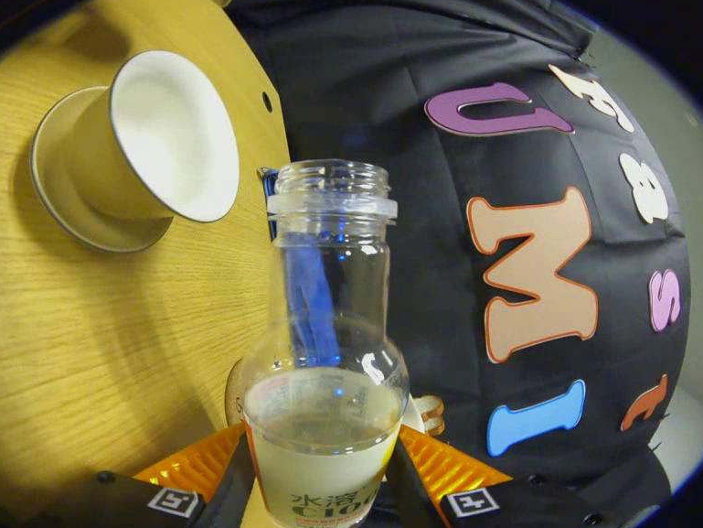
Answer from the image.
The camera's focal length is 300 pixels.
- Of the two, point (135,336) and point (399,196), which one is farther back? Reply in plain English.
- It's point (399,196).
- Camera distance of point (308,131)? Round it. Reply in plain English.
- Roughly 24 inches.
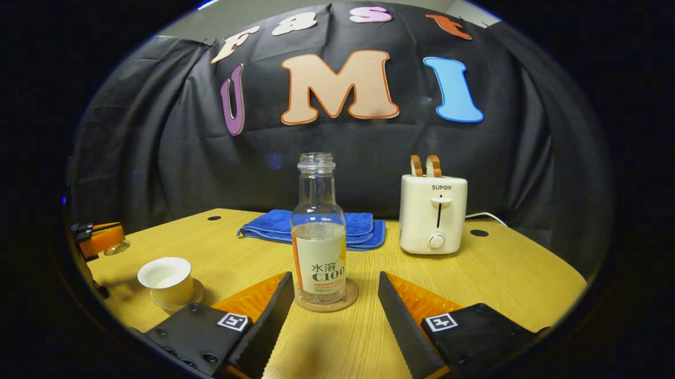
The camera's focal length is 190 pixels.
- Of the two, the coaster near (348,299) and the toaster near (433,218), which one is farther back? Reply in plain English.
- It's the toaster.
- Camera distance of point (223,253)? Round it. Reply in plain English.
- Roughly 12 inches.
